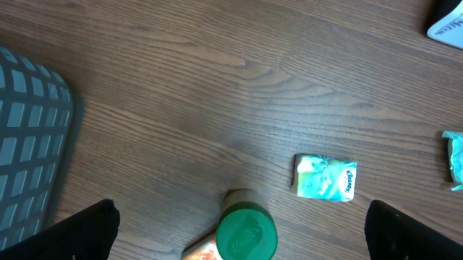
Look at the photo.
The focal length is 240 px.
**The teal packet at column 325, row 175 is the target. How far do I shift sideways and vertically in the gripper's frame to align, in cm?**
11.8 to the right, then 10.8 down

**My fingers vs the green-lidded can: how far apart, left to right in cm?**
1.6 to the right

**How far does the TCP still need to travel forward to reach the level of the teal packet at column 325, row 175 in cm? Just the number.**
16.9

